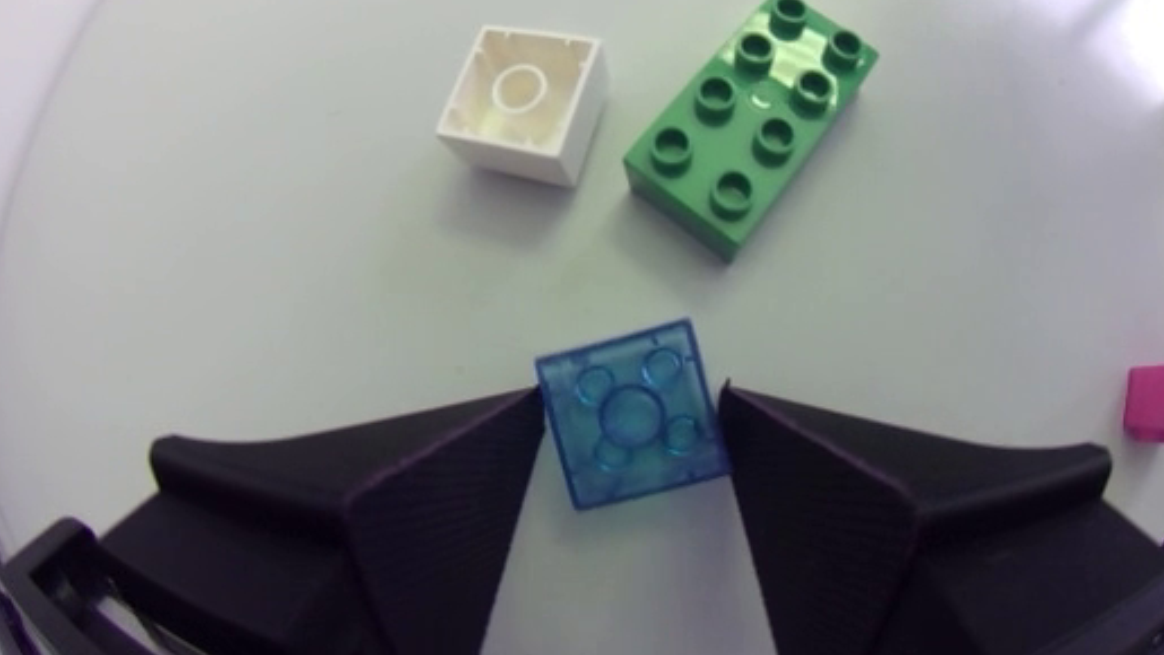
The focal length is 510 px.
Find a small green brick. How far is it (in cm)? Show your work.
Position in the image: (724, 147)
Edge pixels: (697, 78), (806, 159)
Size in pixels = √((806 - 697)² + (159 - 78)²) = 136 px
Actual size ≈ 2.9 cm
Distance = focal length × actual size / size in pixels = 510 × 2.9 / 136 = 10.9 cm
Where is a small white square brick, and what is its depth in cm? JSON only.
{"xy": [527, 98], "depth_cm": 11.3}
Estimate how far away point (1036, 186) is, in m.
0.115
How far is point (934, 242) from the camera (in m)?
0.116
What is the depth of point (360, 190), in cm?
13.4
